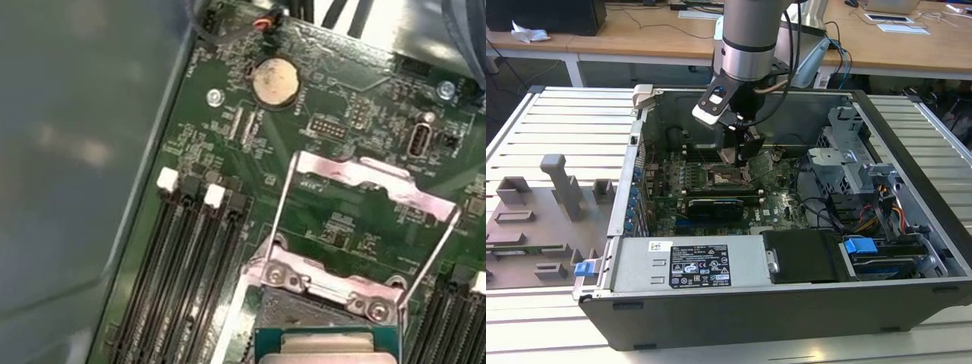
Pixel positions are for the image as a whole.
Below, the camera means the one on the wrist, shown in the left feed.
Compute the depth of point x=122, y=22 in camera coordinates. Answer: 16.3 cm
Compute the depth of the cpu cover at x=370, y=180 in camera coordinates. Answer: 21.1 cm
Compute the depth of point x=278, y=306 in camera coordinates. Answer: 21.1 cm
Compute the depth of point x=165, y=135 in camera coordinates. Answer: 22.7 cm
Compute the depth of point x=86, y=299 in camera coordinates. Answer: 21.1 cm
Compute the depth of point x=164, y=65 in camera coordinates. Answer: 20.9 cm
